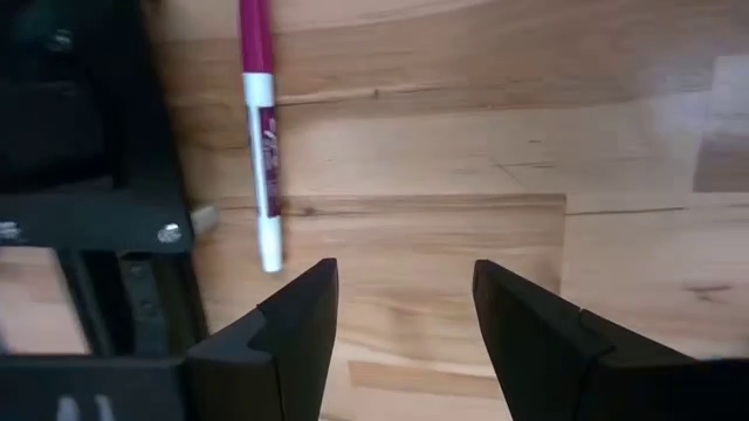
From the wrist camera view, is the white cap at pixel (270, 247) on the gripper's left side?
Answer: yes
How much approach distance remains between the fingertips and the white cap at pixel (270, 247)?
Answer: 7 centimeters in the pointing direction.
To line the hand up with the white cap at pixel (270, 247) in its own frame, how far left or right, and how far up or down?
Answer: Shift 6 centimeters left and 2 centimeters down.
